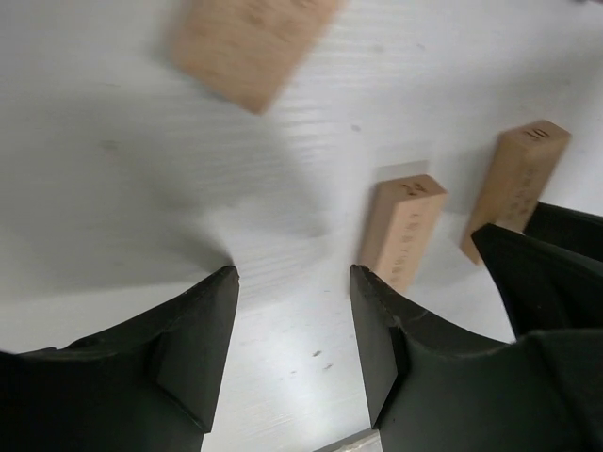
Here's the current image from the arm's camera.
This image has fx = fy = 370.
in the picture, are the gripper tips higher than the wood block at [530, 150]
No.
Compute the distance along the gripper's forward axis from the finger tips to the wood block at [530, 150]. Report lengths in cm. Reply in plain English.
Projected onto the approach axis, the distance from the fingertips to the wood block at [530, 150] comes to 3.7 centimeters.
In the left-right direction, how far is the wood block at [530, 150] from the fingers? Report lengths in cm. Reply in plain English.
Measured sideways from the fingers, the position of the wood block at [530, 150] is 9.8 centimeters right.
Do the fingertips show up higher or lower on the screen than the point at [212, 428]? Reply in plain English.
The fingertips are higher in the picture.
